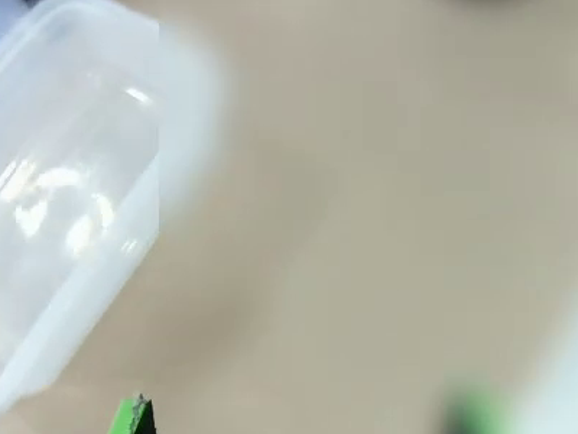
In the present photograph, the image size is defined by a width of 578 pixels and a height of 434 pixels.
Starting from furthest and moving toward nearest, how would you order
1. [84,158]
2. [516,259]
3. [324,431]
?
[84,158]
[516,259]
[324,431]

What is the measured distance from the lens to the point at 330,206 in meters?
0.46

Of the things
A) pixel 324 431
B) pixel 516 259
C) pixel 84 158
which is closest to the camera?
pixel 324 431

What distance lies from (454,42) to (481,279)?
0.25m

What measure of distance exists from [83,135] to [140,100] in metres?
0.07

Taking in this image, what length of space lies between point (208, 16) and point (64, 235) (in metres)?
0.27

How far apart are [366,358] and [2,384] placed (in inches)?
11.15

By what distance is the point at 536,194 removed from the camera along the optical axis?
453mm

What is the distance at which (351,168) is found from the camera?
0.47 meters

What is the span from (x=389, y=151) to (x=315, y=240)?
0.355 feet

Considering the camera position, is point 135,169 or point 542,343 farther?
point 135,169

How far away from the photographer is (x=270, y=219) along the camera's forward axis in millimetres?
456

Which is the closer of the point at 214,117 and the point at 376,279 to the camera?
the point at 376,279

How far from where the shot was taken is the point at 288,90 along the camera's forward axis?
49.4 cm

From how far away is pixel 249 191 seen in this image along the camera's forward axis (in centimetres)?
46.5

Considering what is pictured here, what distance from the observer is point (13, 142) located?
1.501ft

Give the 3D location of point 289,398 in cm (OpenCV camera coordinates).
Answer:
(0.0, 14.7, 40.9)

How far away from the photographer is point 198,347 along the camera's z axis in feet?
1.39

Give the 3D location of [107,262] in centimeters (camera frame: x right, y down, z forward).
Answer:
(-13.2, 3.1, 36.4)

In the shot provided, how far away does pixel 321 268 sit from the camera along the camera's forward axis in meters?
0.44

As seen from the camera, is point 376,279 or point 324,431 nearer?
point 324,431

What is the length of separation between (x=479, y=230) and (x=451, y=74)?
0.16 meters

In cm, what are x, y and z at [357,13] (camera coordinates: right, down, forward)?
(7.0, -21.4, 52.0)
